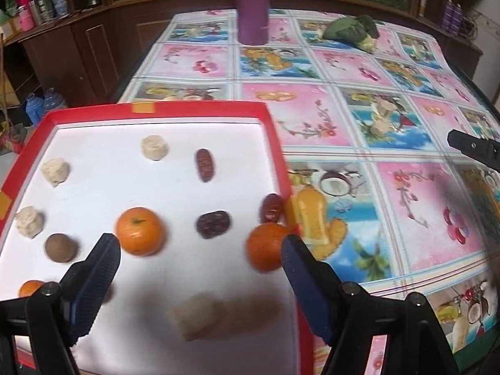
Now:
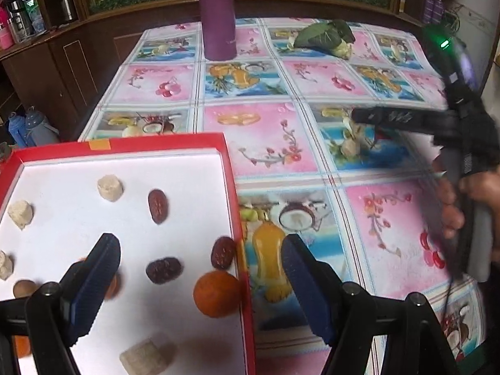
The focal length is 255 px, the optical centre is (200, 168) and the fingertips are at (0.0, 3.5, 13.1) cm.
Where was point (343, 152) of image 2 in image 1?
[373, 132]
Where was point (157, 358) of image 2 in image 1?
[209, 314]
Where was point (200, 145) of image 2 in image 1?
[244, 113]
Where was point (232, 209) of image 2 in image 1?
[278, 170]
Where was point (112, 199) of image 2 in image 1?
[157, 158]
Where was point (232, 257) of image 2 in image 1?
[280, 214]
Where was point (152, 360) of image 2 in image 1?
[204, 317]
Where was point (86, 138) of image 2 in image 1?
[127, 102]
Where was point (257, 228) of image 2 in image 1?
[299, 191]
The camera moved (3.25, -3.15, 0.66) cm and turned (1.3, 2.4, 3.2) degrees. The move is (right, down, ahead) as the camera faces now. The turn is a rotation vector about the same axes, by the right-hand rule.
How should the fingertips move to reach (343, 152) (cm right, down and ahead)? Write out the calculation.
In image 1: (373, 132)
Lens distortion: too large to triangulate
Depth by eye ≈ 26.2 cm
Right of the camera ≈ 16.6 cm
Down from the camera ≈ -1.8 cm
Offset = (right, down, depth) - fingertips = (16.6, -1.8, 26.2) - (0.0, 3.5, 13.1) = (16.6, -5.3, 13.1) cm
Is that point where the fingertips would close? no
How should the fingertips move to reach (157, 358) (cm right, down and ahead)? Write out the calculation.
In image 1: (209, 314)
Lens distortion: too large to triangulate
Depth by eye ≈ 12.5 cm
Right of the camera ≈ -2.7 cm
Down from the camera ≈ 11.8 cm
Offset = (right, down, depth) - fingertips = (-2.7, 11.8, 12.5) - (0.0, 3.5, 13.1) = (-2.7, 8.3, -0.6) cm
Is that point where the fingertips would close? no
